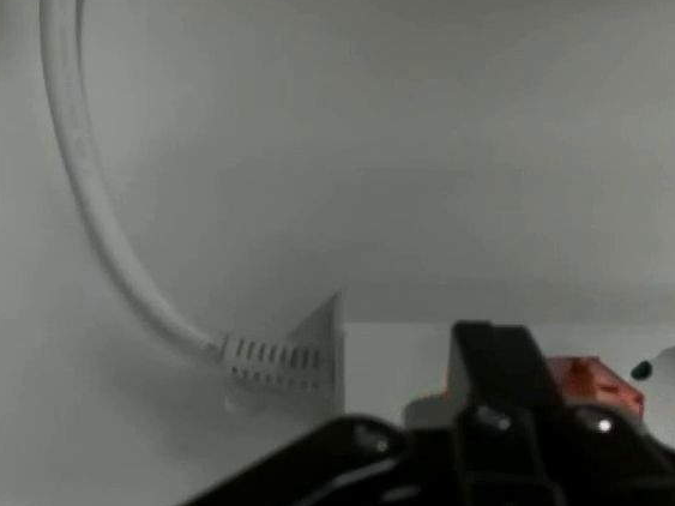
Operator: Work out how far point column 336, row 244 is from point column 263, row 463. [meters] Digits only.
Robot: 0.13
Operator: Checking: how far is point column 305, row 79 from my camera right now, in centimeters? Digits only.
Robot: 23
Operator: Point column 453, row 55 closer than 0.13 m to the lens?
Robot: No.
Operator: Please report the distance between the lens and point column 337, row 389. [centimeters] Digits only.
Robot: 21
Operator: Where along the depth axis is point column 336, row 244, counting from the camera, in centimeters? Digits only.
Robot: 24
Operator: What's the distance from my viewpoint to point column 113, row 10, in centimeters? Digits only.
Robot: 23
